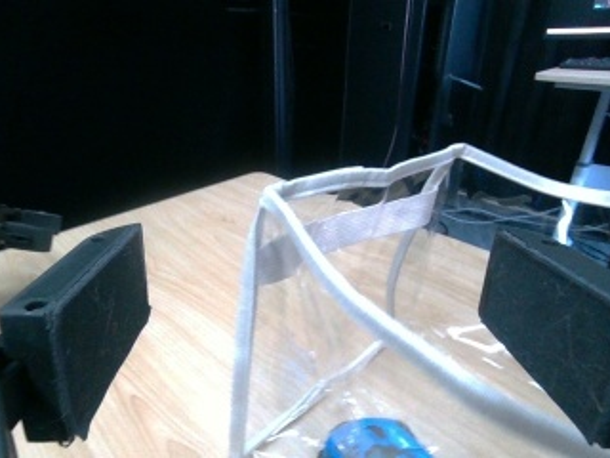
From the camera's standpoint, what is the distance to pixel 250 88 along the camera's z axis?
1620mm

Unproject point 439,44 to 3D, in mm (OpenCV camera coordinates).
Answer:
(506, -699, 1611)

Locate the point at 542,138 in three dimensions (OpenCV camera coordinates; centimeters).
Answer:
(110.3, -42.4, 202.0)

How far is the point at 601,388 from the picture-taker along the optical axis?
71mm

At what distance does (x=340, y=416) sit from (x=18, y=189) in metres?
1.18

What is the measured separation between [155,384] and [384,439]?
0.647 ft

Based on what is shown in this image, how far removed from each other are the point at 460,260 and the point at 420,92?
1.23 meters

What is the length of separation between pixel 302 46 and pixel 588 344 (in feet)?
5.50

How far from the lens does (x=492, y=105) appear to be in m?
2.10

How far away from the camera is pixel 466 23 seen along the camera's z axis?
65.88 inches

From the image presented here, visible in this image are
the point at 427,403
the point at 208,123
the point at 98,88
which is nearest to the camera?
the point at 427,403

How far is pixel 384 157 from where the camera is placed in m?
1.70

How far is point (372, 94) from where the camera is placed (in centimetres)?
165.0

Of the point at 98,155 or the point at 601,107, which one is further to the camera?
the point at 601,107

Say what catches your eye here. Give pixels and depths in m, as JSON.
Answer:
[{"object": "car", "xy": [368, 439], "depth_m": 0.295}]

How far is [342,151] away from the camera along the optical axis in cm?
184.0

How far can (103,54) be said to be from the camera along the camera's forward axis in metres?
1.17

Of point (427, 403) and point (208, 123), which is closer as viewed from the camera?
point (427, 403)
